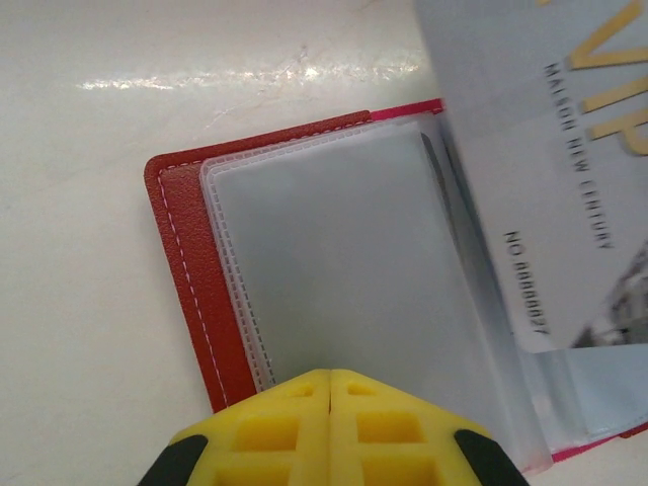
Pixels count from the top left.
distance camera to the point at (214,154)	9.7 cm.
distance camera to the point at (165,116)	10.5 cm.
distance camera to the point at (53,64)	10.2 cm.
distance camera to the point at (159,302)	9.9 cm.
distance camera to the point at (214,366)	9.2 cm.
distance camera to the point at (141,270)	9.9 cm.
